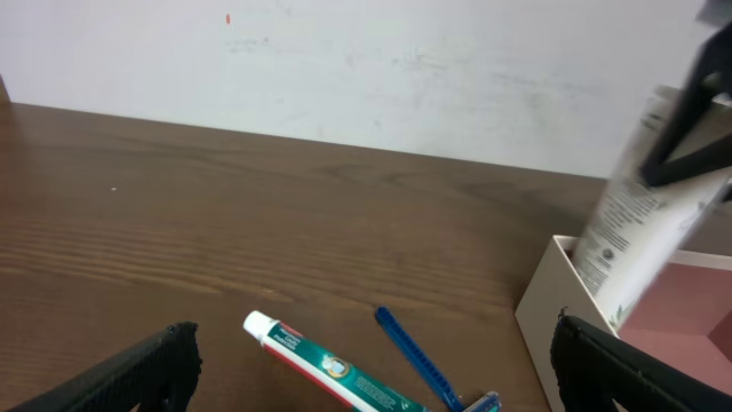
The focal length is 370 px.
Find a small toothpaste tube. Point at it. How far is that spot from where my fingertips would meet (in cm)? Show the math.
Where the fingertips would meet: pixel (365, 338), depth ≈ 9.5 cm
Small toothpaste tube: pixel (359, 390), depth ≈ 24.5 cm
Forward = object depth − fingertip depth = 24.5 − 9.5 = 15.0 cm
Right of the fingertips ≈ -0.5 cm
Down from the fingertips ≈ 8.8 cm
Total distance = √(forward² + right² + down²) = √(15.0² + (-0.5)² + 8.8²) = 17.4 cm
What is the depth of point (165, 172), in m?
0.47
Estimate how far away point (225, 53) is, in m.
0.54
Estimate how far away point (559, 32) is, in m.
0.52
